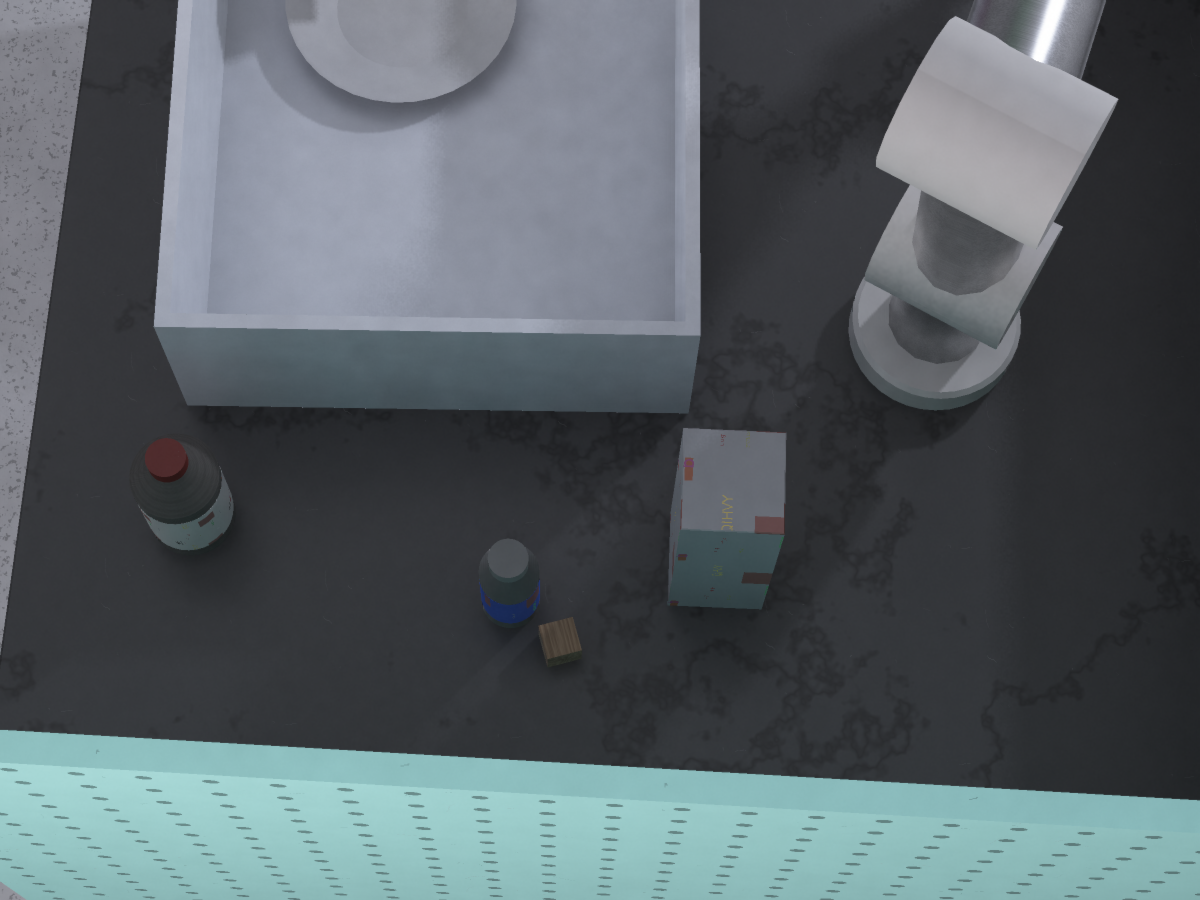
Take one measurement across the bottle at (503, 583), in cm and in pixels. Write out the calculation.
Real size ~ 4.4 cm
Opposite edges: (480, 583), (539, 583)
Apparent size = 539 - 480 = 59 px
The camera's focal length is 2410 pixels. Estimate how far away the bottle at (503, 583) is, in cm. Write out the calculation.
Distance = focal length * real size / apparent size = 2410 * 4.4 / 59 = 179.7 cm
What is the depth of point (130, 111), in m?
2.008
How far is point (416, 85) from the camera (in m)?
2.001
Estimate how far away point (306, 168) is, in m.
1.991
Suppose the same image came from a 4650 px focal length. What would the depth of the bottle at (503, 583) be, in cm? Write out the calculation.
Distance = focal length * real size / apparent size = 4650 * 4.4 / 59 = 346.8 cm
